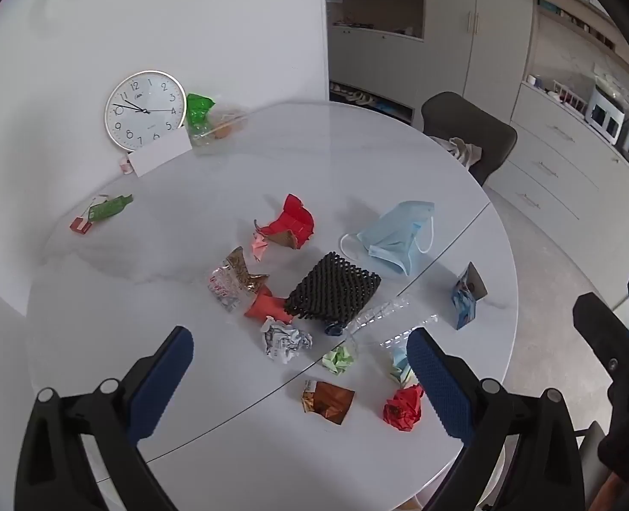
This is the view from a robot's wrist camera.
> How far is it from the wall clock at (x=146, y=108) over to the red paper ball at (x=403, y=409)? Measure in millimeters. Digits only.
897
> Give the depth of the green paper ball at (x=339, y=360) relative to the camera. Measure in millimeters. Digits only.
321
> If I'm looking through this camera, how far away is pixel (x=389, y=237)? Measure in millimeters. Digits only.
446
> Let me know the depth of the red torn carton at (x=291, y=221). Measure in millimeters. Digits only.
484
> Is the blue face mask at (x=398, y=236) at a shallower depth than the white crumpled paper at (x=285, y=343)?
no
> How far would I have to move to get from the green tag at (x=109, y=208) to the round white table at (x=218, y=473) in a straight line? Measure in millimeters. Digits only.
659
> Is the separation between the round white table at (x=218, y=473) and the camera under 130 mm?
no
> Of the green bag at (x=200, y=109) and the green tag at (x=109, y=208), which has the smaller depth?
green tag
